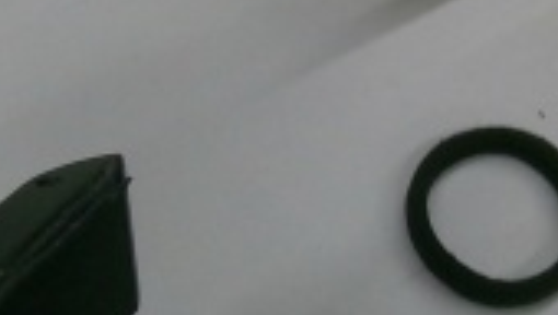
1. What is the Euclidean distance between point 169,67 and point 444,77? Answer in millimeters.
around 74 mm
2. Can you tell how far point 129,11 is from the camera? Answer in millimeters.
around 202 mm
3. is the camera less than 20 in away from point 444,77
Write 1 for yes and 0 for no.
1
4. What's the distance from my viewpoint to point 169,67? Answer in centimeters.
around 19 cm
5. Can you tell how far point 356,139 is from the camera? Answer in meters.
around 0.18 m
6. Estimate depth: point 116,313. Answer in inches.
around 4 in
